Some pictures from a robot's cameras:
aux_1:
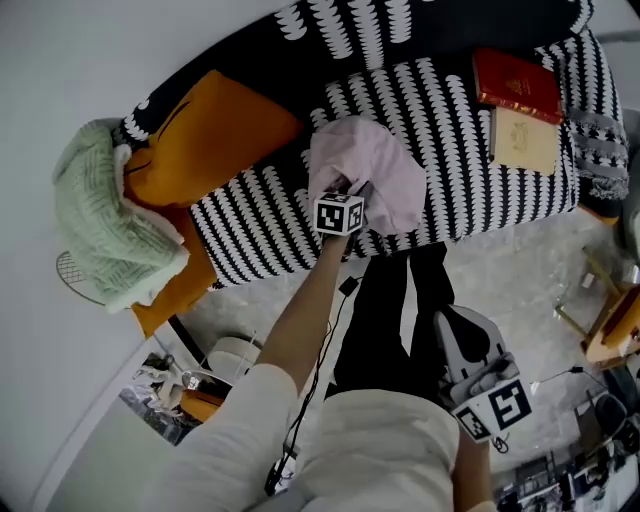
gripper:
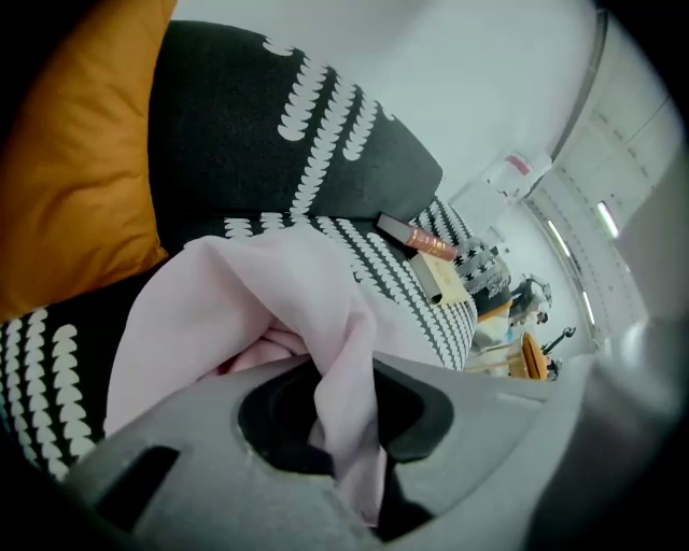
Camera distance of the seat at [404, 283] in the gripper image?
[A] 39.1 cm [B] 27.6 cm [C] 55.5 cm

A

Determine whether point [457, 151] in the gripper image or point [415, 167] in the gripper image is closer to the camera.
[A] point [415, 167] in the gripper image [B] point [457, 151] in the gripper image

A

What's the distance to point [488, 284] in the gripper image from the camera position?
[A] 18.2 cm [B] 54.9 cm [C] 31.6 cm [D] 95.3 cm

B

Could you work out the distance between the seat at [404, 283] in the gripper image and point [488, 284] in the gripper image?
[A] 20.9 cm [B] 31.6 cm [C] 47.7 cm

C

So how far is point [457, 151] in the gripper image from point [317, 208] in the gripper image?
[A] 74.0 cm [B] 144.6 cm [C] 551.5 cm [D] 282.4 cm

A

